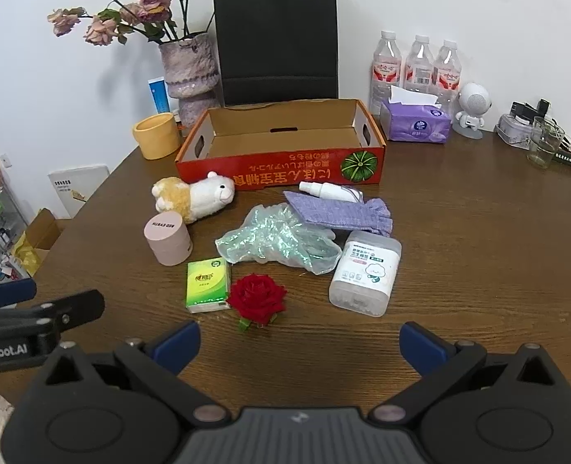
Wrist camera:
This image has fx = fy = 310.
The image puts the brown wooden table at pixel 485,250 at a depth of 36cm.
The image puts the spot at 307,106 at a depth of 61cm.
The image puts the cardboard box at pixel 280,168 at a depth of 47cm.
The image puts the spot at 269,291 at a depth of 32cm.
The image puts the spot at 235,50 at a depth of 56cm.
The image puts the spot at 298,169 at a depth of 47cm.
